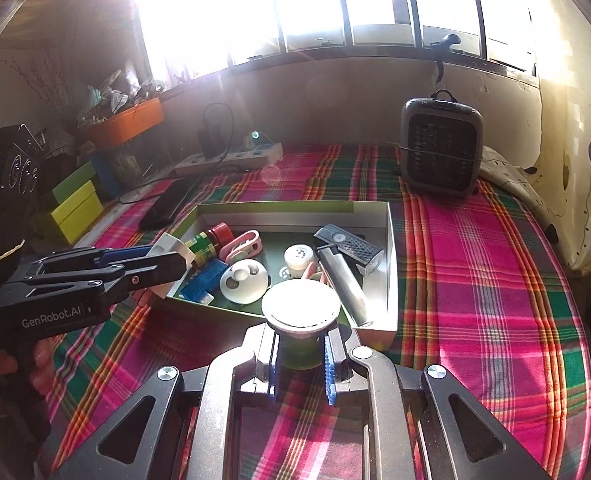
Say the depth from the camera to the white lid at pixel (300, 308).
The white lid at pixel (300, 308) sits about 10.0 centimeters away.
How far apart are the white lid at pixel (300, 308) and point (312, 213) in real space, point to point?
Just about 17.9 centimeters.
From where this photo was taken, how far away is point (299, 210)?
Around 27.0 centimeters.
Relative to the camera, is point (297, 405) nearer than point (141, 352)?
yes
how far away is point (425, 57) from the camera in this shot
Approximately 31.1 centimeters.
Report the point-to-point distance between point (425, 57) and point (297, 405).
Approximately 54.1 centimeters.
